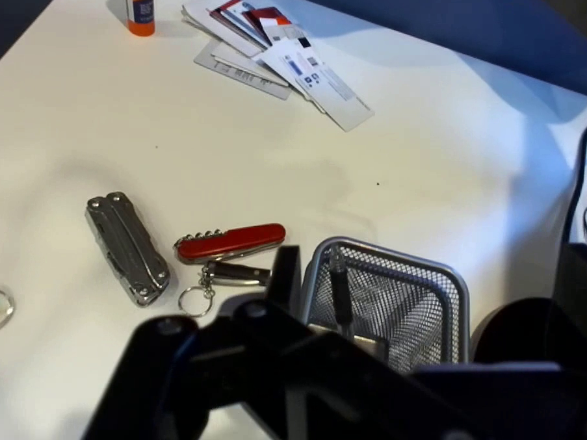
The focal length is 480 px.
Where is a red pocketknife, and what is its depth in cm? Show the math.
Position in the image: (232, 242)
Edges: (175, 252), (284, 236)
Size in pixels = √((284 − 175)² + (252 − 236)²) = 110 px
True size ≈ 8.9 cm
Distance = focal length × true size / size in pixels = 480 × 8.9 / 110 = 38.8 cm
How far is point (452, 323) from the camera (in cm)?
29.1
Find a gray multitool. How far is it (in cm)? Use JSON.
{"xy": [126, 250], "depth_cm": 36.4}
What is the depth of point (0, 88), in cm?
42.6
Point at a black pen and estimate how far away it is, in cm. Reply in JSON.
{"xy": [341, 297], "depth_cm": 29.0}
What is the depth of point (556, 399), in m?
0.09
